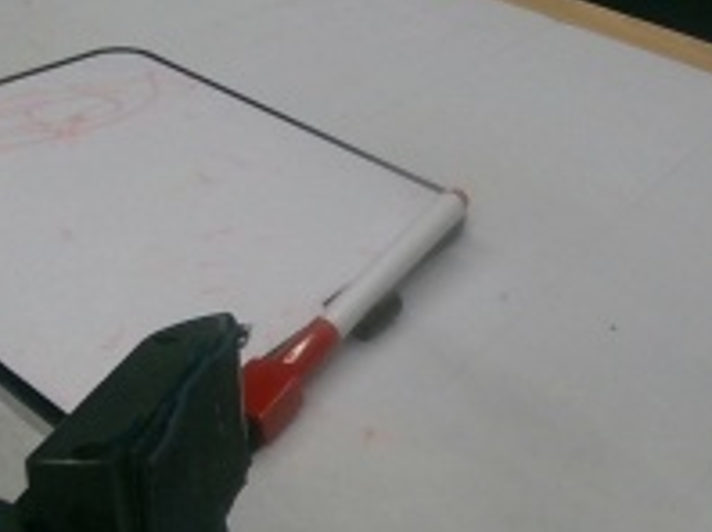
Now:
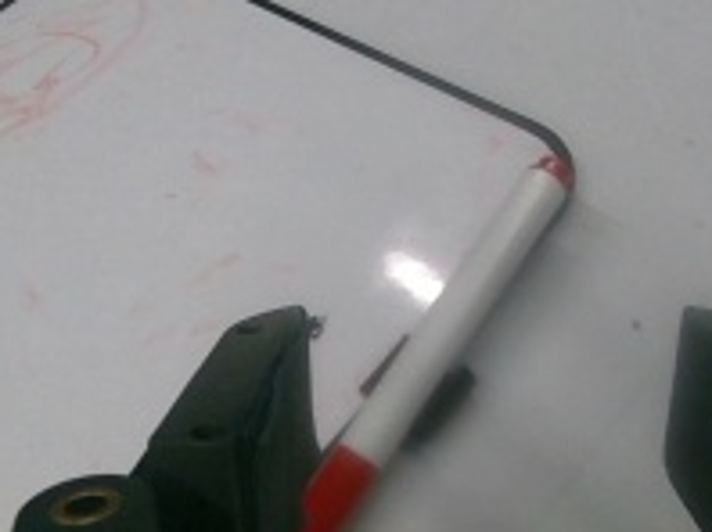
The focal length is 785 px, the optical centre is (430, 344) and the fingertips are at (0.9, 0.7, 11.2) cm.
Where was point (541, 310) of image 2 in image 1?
[443, 280]
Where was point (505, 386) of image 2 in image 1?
[418, 317]
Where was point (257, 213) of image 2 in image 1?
[246, 209]
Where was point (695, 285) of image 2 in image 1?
[540, 284]
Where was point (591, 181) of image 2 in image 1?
[473, 223]
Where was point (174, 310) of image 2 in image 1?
[183, 252]
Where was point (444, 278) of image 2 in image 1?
[381, 252]
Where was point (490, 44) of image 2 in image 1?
[410, 146]
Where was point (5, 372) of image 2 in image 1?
[44, 273]
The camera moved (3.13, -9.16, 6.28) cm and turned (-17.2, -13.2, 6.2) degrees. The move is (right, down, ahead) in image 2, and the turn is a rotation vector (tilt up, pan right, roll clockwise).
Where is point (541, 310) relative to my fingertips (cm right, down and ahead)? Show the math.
In image 1: (443, 280)
Lens distortion: small
Corrected for the turn = (443, 280) rotated by (17.2, 13.2, -6.2) degrees = (615, 10)
Parallax in y = 10 - 310 = -300 px
Pixels from centre = 10 - 344 = -334 px
Depth = (focal length * move down - pixels from centre * move ahead) / parallax = (785 * (-9.16) - (-334) * 6.28) / (-300) = (-7190.6 - (-2097.52)) / (-300) = -5093.08 / (-300) = 17.0 cm
Right of the camera = (x - centre x) * depth / focal length = (541 - 430) * 17.0 / 785 = 2.4 cm
Down from the camera = (y - centre y) * depth / focal length = (310 - 344) * 17.0 / 785 = -0.7 cm
From the fingertips = (right, down, depth) - fingertips = (2.4, -0.7, 17.0) - (0.9, 0.7, 11.2) = (1.5, -1.4, 5.8) cm
Between the fingers? no
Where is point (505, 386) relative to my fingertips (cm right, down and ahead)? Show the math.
In image 1: (418, 317)
Lens distortion: small
Corrected for the turn = (418, 317) rotated by (17.2, 13.2, -6.2) degrees = (591, 58)
Parallax in y = 58 - 386 = -328 px
Pixels from centre = 58 - 344 = -286 px
Depth = (focal length * move down - pixels from centre * move ahead) / parallax = (785 * (-9.16) - (-286) * 6.28) / (-328) = (-7190.6 - (-1796.08)) / (-328) = -5394.52 / (-328) = 16.4 cm
Right of the camera = (x - centre x) * depth / focal length = (505 - 430) * 16.4 / 785 = 1.6 cm
Down from the camera = (y - centre y) * depth / focal length = (386 - 344) * 16.4 / 785 = 0.9 cm
From the fingertips = (right, down, depth) - fingertips = (1.6, 0.9, 16.4) - (0.9, 0.7, 11.2) = (0.7, 0.2, 5.2) cm
Between the fingers? no
